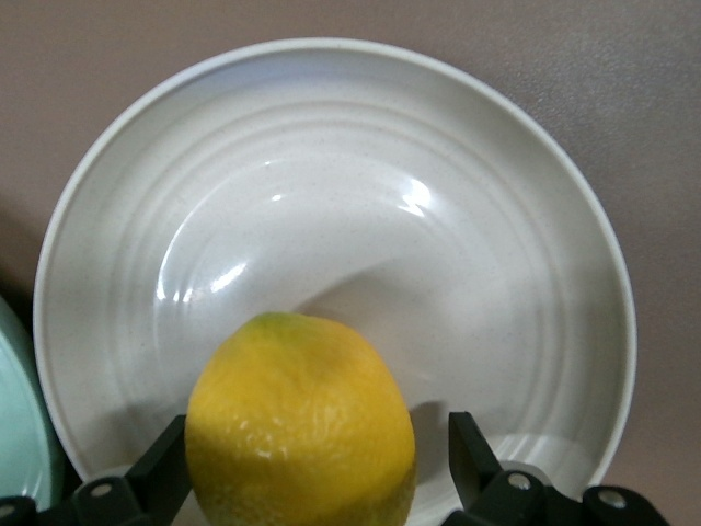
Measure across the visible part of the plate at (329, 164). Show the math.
Physical size ≈ 18.6 cm
Opposite edges: (46, 234), (634, 319)
Size in the image = sqrt((634 - 46)^2 + (319 - 234)^2) = 594 px
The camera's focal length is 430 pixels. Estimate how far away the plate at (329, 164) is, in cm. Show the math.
Distance from the camera = focal length * physical size / size in the image = 430 * 18.6 / 594 = 13.5 cm
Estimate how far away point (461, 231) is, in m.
0.145
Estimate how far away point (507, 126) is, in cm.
12.3
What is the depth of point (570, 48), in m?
0.140
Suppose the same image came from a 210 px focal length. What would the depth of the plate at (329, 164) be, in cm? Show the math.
Distance from the camera = focal length * physical size / size in the image = 210 * 18.6 / 594 = 6.6 cm
